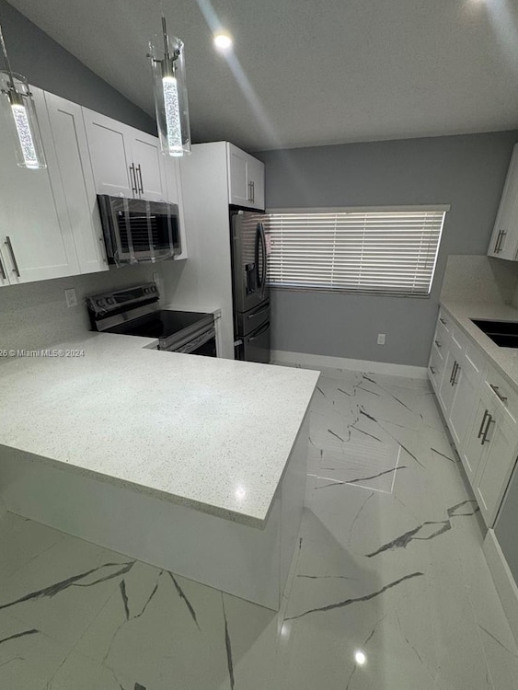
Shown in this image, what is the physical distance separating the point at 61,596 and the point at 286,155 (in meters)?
3.87

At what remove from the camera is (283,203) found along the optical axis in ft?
11.1

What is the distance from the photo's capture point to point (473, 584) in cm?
143

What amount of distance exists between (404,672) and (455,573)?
563 mm

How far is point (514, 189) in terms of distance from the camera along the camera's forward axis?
250 cm

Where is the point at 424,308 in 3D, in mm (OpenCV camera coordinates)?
(1779, -379, 3262)

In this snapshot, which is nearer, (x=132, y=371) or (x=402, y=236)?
(x=132, y=371)

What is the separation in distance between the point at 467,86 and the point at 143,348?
2.73m

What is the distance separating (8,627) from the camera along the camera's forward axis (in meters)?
1.29

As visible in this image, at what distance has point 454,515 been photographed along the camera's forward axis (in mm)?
1804

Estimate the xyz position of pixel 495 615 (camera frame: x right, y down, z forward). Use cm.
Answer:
(106, 122, 131)

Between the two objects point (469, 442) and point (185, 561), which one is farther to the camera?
point (469, 442)

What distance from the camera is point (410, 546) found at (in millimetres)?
1621

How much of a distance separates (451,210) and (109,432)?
3.42 m

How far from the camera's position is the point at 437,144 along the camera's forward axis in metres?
2.82

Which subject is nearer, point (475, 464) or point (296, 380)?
point (296, 380)

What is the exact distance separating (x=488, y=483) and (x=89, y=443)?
1968mm

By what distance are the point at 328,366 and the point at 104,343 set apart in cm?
262

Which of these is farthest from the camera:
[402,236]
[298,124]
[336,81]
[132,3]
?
[402,236]

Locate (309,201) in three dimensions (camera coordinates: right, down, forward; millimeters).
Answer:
(544, -1531, 3306)

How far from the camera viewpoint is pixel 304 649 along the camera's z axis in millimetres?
1202

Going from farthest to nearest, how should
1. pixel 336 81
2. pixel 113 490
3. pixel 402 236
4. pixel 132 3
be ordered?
pixel 402 236 → pixel 336 81 → pixel 132 3 → pixel 113 490

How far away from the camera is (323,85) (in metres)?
2.10
